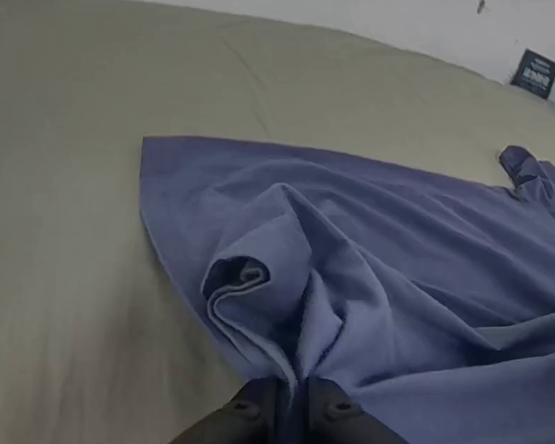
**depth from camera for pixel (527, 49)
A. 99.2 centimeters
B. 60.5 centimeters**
A

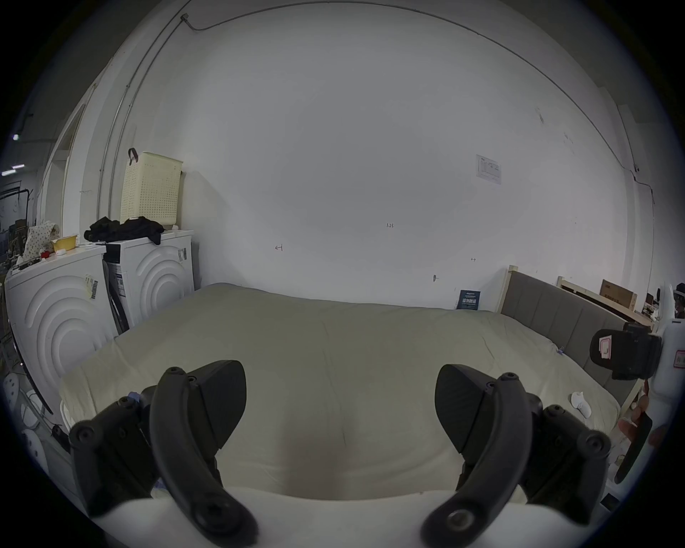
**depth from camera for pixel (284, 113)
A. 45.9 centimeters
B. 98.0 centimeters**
B

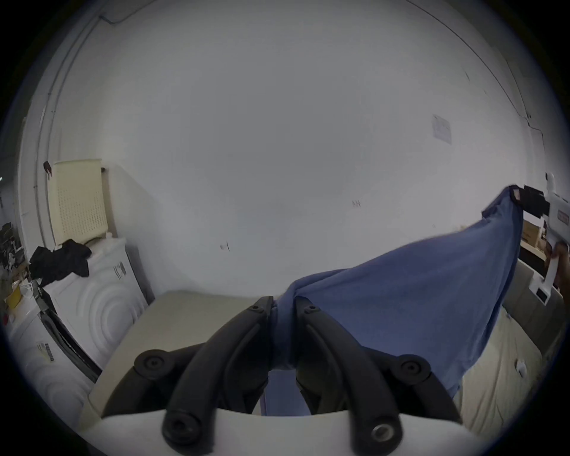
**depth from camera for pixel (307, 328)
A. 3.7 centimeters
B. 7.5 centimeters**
B

